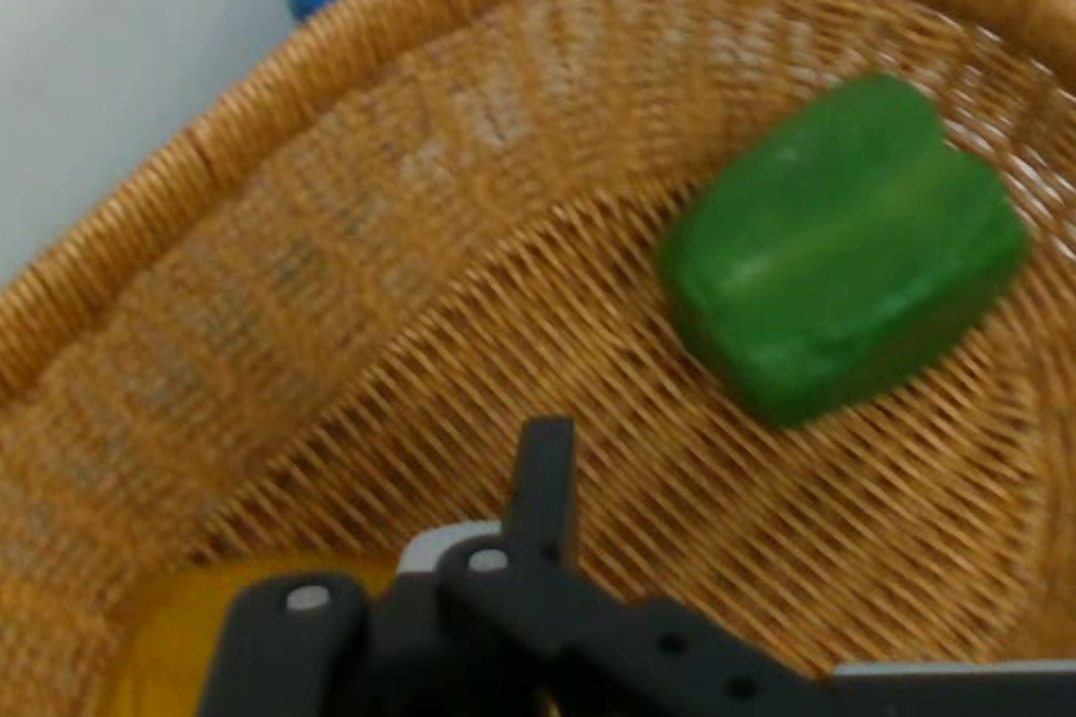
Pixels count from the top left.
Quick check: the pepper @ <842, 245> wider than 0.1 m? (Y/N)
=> N
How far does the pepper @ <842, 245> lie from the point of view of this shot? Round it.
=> 12 in
